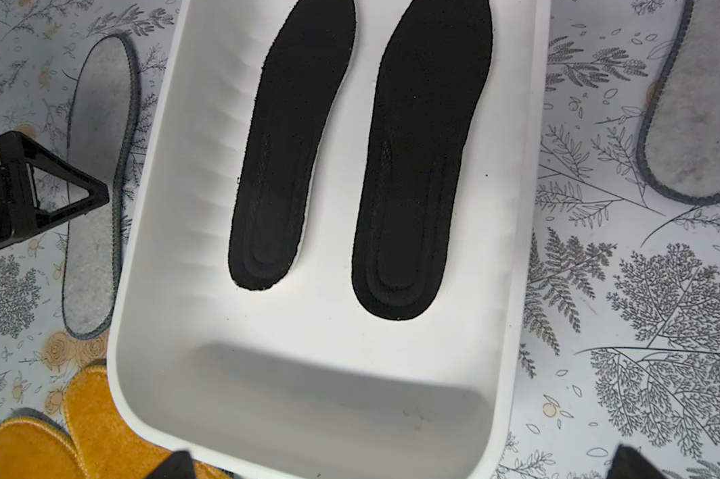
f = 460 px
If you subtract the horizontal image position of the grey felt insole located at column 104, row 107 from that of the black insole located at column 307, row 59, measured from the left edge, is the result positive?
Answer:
yes
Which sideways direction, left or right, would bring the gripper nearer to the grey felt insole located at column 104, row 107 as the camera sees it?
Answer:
left
